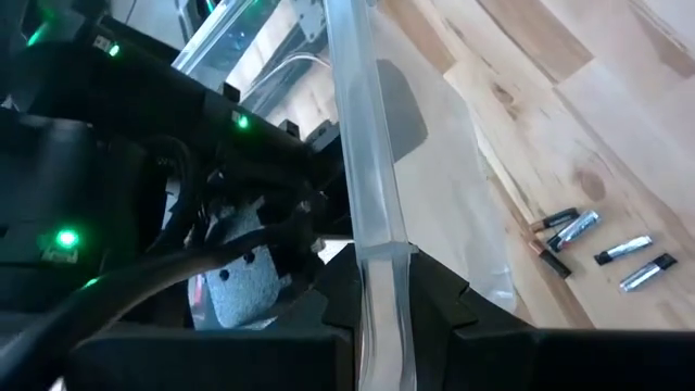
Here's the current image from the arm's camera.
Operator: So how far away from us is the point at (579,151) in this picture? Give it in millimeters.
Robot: 335 millimeters
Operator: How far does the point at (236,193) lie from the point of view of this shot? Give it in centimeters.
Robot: 18.0 centimeters
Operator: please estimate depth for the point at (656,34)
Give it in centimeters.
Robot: 30.5 centimeters
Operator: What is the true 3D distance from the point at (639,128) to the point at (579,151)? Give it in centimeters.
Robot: 4.8 centimeters
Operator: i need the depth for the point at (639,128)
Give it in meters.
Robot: 0.306 meters
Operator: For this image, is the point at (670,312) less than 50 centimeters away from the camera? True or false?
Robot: true
